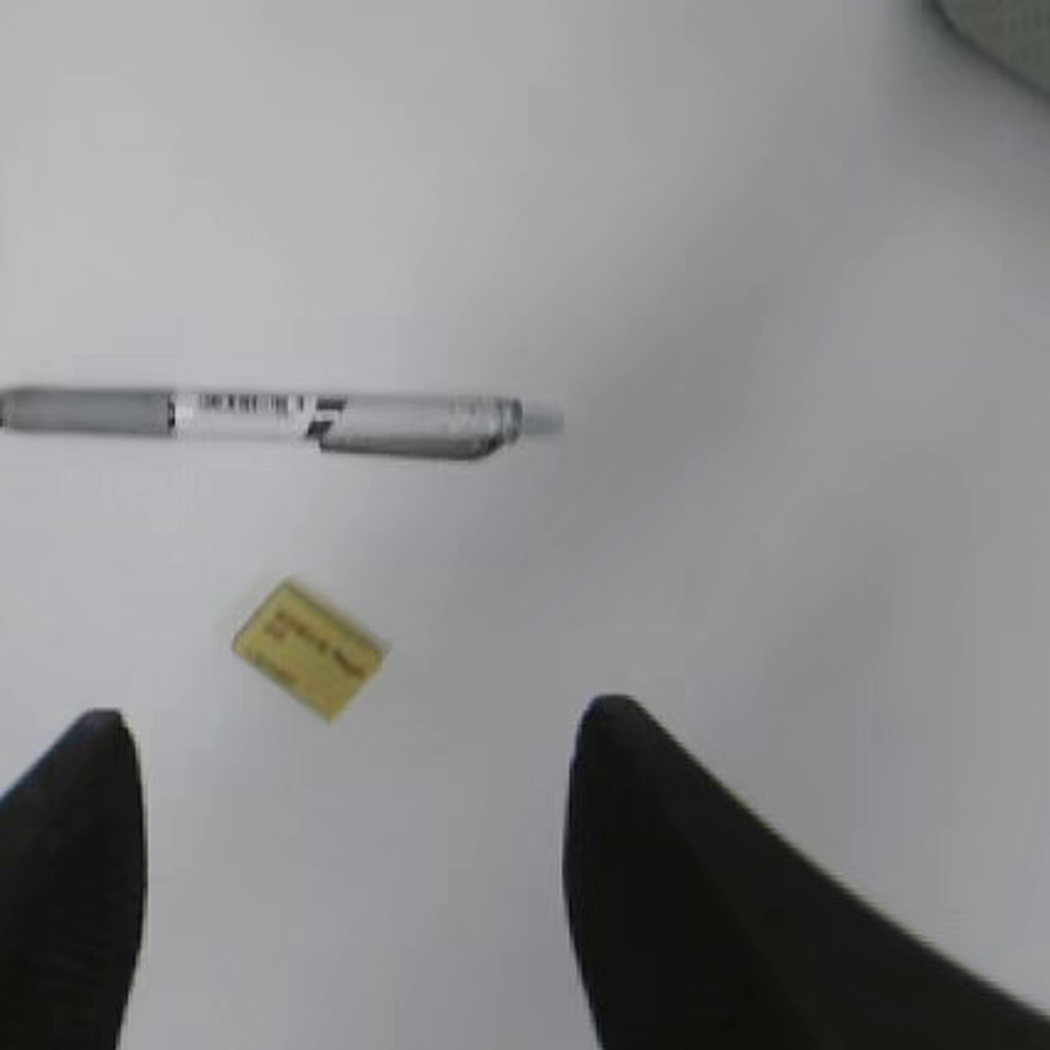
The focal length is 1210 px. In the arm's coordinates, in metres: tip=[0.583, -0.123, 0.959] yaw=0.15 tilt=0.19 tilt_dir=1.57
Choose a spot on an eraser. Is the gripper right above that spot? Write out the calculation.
Eraser: at (314, 651)
Going straight down, the gripper lands at: (326, 472)
Offset right in the picture ≈ -0.003 m
Offset up in the picture ≈ -0.043 m
Picture right, in the arm's axes = (cos(yaw), sin(yaw)) = (cos(0.15), sin(0.15)) = (0.989, 0.149)
Picture up, in the arm's axes = (-sin(yaw), cos(yaw)) = (-0.149, 0.989)
Move = offset right * picture right + offset up * picture up = -0.003 * (0.989, 0.149) + (-0.043) * (-0.149, 0.989) = (0.003, -0.043) m
Goal = tip + move = (0.583, -0.123) + (0.003, -0.043) = (0.586, -0.166) m
Length of the move = sqrt(0.003^2 + (-0.043)^2) = 0.043 m
Lined up (within 0.02 m)? 0.043 >= 0.02, so no
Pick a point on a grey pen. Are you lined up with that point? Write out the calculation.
Grey pen: at (250, 415)
Going straight down, the gripper lands at: (326, 472)
Offset right in the picture ≈ -0.018 m
Offset up in the picture ≈ 0.016 m
Picture right, in the arm's axes = (cos(yaw), sin(yaw)) = (cos(0.15), sin(0.15)) = (0.989, 0.149)
Picture up, in the arm's axes = (-sin(yaw), cos(yaw)) = (-0.149, 0.989)
Move = offset right * picture right + offset up * picture up = -0.018 * (0.989, 0.149) + 0.016 * (-0.149, 0.989) = (-0.020, 0.013) m
Goal = tip + move = (0.583, -0.123) + (-0.020, 0.013) = (0.563, -0.110) m
Length of the move = sqrt((-0.020)^2 + 0.013^2) = 0.024 m
Lined up (within 0.02 m)? 0.024 >= 0.02, so no
